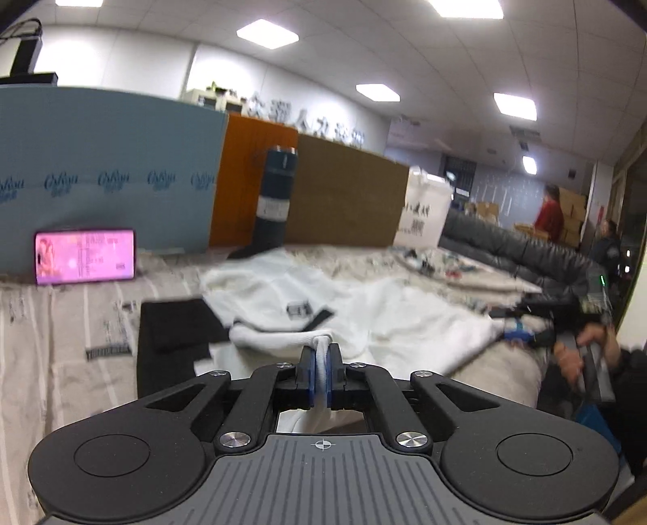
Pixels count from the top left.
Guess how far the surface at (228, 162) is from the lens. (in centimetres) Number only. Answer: 55.3
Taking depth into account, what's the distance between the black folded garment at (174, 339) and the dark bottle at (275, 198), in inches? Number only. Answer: 15.5
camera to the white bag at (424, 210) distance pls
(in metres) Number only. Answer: 0.999
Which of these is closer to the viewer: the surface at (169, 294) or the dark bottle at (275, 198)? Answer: surface at (169, 294)
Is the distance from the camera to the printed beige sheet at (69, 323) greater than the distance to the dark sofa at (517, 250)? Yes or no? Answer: No.
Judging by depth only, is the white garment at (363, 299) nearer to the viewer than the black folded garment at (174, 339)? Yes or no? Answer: No.
